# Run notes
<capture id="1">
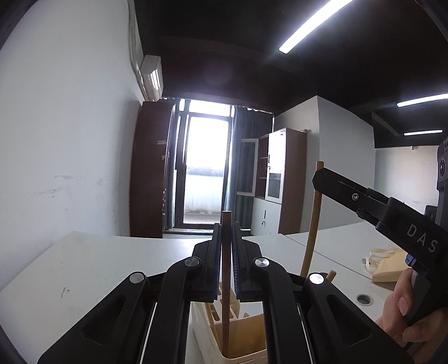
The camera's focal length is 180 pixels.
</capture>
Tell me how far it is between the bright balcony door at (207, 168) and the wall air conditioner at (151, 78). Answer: About 2.00 m.
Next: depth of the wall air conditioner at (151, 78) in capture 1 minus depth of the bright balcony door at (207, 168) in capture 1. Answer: About -1.65 m.
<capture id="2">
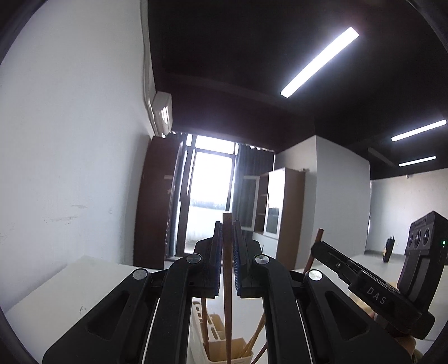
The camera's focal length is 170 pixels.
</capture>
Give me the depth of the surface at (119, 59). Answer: About 0.74 m.
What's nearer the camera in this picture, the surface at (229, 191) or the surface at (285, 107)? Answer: The surface at (285, 107).
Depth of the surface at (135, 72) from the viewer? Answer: About 1.06 m.
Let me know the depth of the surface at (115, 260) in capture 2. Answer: About 1.32 m.
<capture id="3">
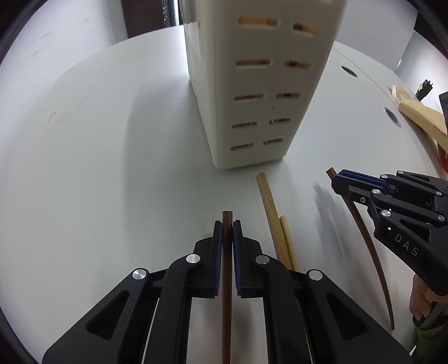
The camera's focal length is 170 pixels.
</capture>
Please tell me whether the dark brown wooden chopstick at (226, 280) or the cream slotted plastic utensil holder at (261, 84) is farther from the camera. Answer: The dark brown wooden chopstick.
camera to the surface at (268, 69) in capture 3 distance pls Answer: About 0.08 m.
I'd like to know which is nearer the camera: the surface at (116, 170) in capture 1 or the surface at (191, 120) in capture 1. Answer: The surface at (116, 170) in capture 1.
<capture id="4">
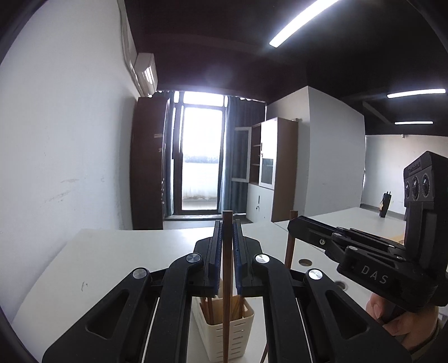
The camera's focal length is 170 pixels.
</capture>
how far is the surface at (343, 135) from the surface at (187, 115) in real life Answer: About 2.92 m.
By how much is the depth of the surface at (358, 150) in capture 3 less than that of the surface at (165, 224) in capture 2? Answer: 1.93 m.
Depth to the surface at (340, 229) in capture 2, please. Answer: About 2.26 m.
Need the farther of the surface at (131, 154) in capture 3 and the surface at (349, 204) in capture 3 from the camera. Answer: The surface at (131, 154) in capture 3.
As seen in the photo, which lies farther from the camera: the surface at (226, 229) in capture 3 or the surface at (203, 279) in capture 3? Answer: The surface at (226, 229) in capture 3.
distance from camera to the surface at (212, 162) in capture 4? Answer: About 3.42 m.
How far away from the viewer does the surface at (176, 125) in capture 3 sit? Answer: About 0.20 m.
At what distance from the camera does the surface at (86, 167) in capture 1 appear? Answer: About 0.90 m.
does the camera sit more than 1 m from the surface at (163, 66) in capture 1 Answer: Yes.
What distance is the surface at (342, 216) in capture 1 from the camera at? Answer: About 2.24 m.
